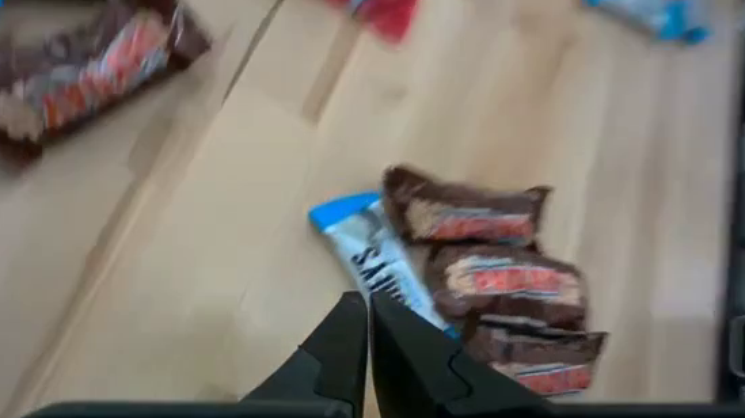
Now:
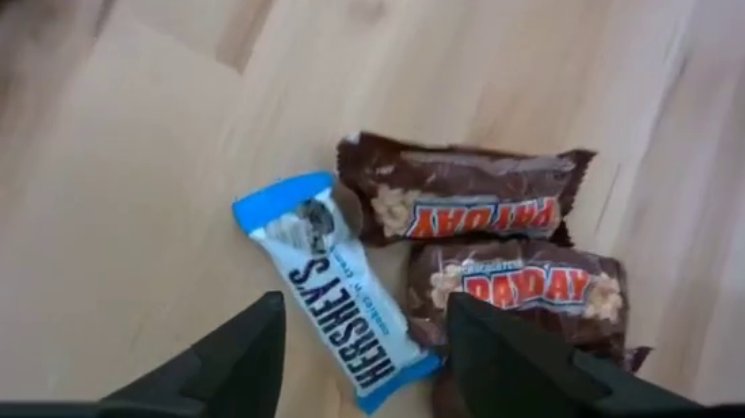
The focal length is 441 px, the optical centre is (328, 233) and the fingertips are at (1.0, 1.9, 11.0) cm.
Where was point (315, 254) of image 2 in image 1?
[370, 244]
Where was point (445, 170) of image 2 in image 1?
[455, 191]
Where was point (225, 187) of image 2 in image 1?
[304, 200]
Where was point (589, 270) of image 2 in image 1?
[557, 270]
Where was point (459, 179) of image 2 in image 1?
[464, 198]
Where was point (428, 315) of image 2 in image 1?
[446, 295]
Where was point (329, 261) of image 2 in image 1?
[379, 249]
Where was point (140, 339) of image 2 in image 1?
[244, 301]
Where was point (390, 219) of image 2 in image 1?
[419, 224]
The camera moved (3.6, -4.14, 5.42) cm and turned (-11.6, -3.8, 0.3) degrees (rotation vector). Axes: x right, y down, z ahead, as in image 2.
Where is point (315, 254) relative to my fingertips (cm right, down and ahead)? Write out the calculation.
Same point in image 1: (370, 244)
Lens distortion: small
With the camera's turn undone = (370, 244) rotated by (11.6, 3.8, -0.3) degrees = (401, 153)
Parallax in y = 153 - 254 = -101 px
Pixels from centre = 153 - 233 = -80 px
Depth = (focal length · move down - pixels from centre · move ahead) / parallax = (441 · (-4.14) - (-80) · 5.42) / (-101) = (-1825.74 - (-433.6)) / (-101) = -1392.14 / (-101) = 13.8 cm
Right of the camera = (x - centre x) · depth / focal length = (315 - 328) · 13.8 / 441 = -0.4 cm
Down from the camera = (y - centre y) · depth / focal length = (254 - 233) · 13.8 / 441 = 0.7 cm
From the fingertips = (right, down, depth) - fingertips = (-0.4, 0.7, 13.8) - (1.0, 1.9, 11.0) = (-1.4, -1.2, 2.8) cm
Would closing now pinch that exact spot? no
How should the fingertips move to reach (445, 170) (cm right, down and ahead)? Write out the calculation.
Same point in image 1: (455, 191)
Lens distortion: small
With the camera's turn undone = (455, 191) rotated by (11.6, 3.8, -0.3) degrees = (493, 95)
Parallax in y = 95 - 170 = -75 px
Pixels from centre = 95 - 233 = -138 px
Depth = (focal length · move down - pixels from centre · move ahead) / parallax = (441 · (-4.14) - (-138) · 5.42) / (-75) = (-1825.74 - (-747.96)) / (-75) = -1077.78 / (-75) = 14.4 cm
Right of the camera = (x - centre x) · depth / focal length = (445 - 328) · 14.4 / 441 = 3.8 cm
Down from the camera = (y - centre y) · depth / focal length = (170 - 233) · 14.4 / 441 = -2.1 cm
From the fingertips = (right, down, depth) - fingertips = (3.8, -2.1, 14.4) - (1.0, 1.9, 11.0) = (2.8, -4.0, 3.4) cm
Would closing now pinch that exact spot? no
